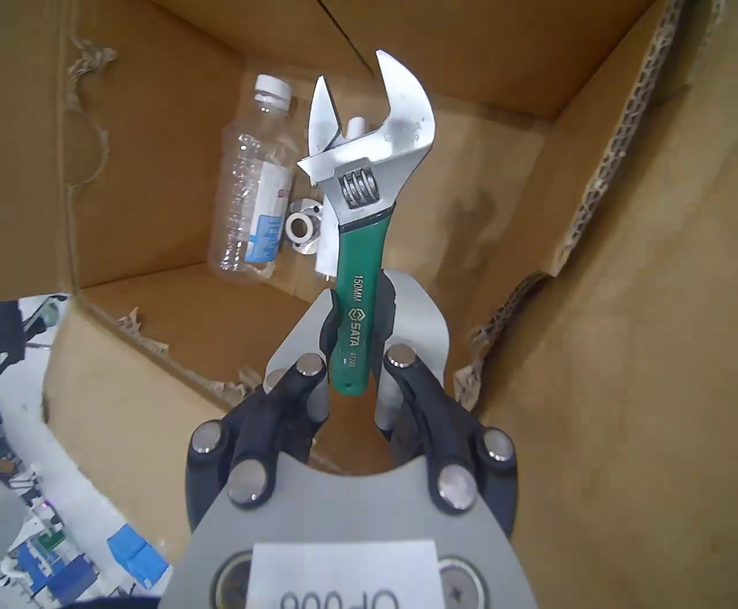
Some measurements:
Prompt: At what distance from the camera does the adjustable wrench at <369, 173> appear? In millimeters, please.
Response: Roughly 104 mm.

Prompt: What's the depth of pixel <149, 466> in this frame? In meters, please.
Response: Roughly 0.179 m.

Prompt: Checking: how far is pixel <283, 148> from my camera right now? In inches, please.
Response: Roughly 9.5 in.

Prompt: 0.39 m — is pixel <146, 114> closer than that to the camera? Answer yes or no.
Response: Yes.

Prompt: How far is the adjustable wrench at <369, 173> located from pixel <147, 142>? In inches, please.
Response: Roughly 8.8 in.

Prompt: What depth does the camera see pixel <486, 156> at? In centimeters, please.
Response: Roughly 20.9 cm.

